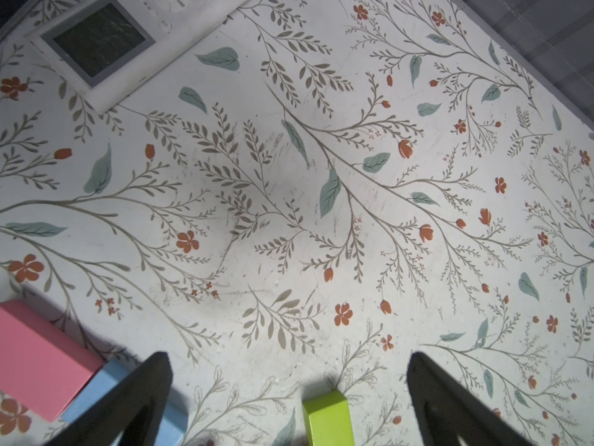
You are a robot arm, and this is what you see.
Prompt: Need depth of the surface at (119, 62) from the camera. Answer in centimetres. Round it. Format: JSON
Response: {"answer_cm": 15}

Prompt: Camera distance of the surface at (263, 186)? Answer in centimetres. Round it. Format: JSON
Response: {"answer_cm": 19}

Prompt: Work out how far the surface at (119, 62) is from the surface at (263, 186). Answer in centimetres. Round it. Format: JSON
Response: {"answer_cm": 12}

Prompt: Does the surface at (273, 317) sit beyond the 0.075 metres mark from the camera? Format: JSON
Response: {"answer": true}

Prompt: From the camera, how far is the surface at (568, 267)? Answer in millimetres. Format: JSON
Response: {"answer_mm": 282}

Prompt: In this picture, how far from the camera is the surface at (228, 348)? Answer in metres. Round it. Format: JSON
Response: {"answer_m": 0.17}

